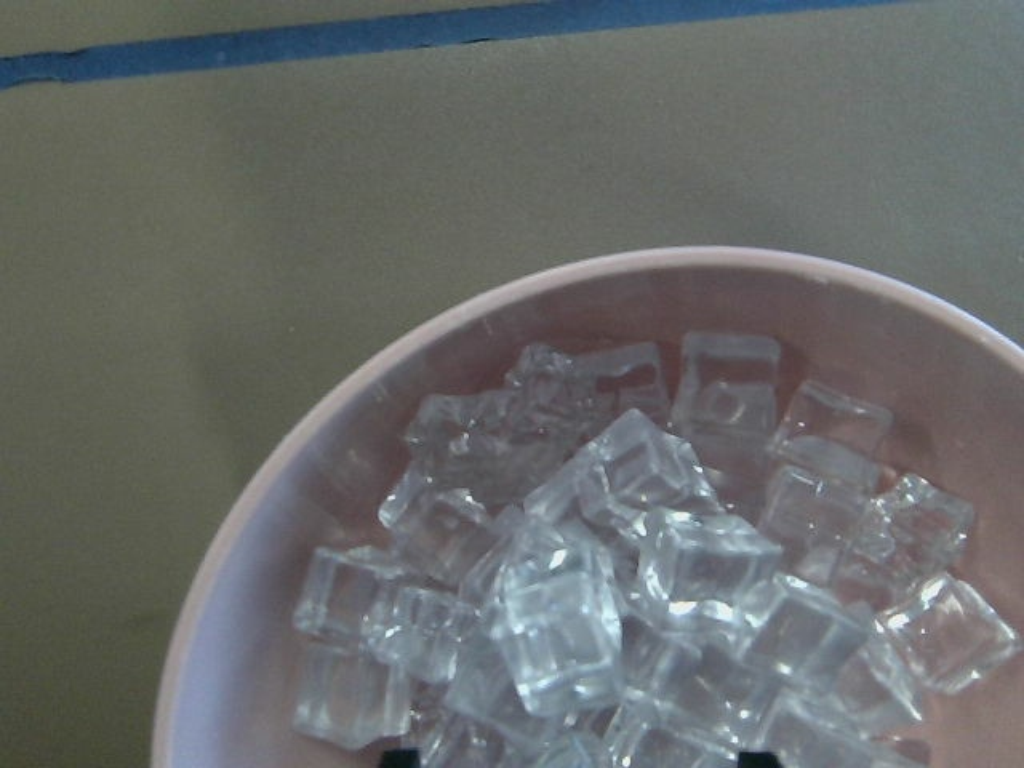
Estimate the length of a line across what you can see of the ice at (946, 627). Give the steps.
Physical span ≈ 2.6 cm
Edge pixels: (918, 588), (981, 677)
Apparent span = √((981 - 918)² + (677 - 588)²) = 109 px
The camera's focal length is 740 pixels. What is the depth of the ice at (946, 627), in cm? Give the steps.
Depth = focal length · physical span / apparent span = 740 · 2.6 / 109 = 17.7 cm
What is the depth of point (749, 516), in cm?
18.2
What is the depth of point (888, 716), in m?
0.178
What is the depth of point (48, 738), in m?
0.237
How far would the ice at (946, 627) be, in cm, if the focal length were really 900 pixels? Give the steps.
Depth = focal length · physical span / apparent span = 900 · 2.6 / 109 = 21.5 cm
